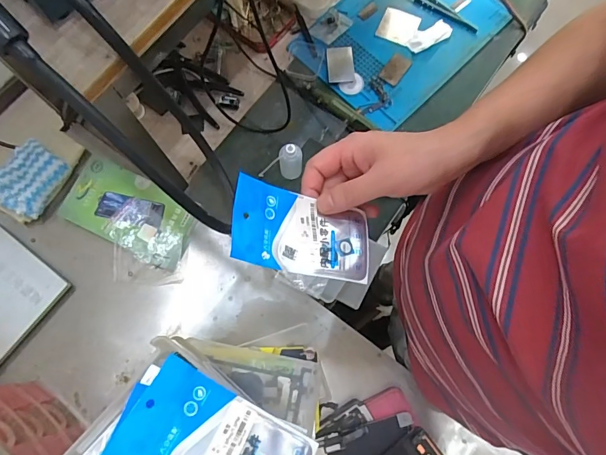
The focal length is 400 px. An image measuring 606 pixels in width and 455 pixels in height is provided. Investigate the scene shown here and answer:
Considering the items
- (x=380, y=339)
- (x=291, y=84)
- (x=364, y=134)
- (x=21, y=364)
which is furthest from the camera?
(x=380, y=339)

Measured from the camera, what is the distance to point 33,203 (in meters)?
0.58

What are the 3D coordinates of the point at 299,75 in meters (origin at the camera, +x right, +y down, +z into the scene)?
(-0.007, -0.261, 0.690)

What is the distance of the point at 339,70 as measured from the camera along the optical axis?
710 mm

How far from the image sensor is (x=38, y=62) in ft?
0.99

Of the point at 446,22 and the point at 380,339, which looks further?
the point at 380,339

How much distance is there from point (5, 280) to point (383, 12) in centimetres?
75.3

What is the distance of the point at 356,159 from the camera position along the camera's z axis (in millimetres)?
332

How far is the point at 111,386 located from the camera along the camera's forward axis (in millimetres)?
544

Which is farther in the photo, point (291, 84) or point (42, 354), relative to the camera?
point (291, 84)

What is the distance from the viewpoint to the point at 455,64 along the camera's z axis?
0.70 metres

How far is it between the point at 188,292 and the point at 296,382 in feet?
0.69

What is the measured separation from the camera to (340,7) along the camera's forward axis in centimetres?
73.2

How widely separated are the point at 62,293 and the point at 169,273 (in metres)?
0.15

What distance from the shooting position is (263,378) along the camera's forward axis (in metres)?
0.48

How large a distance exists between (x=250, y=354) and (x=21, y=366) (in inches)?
12.70

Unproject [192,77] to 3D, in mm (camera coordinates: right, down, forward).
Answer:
(-190, -257, 687)

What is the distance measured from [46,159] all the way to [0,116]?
37.97 inches

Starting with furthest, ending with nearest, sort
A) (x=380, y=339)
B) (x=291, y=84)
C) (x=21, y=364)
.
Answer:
1. (x=380, y=339)
2. (x=291, y=84)
3. (x=21, y=364)

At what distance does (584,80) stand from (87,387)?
666mm

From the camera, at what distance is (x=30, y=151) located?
59.0cm

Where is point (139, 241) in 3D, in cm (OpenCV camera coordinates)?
(-23.6, 2.0, 57.4)

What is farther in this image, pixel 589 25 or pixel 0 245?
pixel 0 245
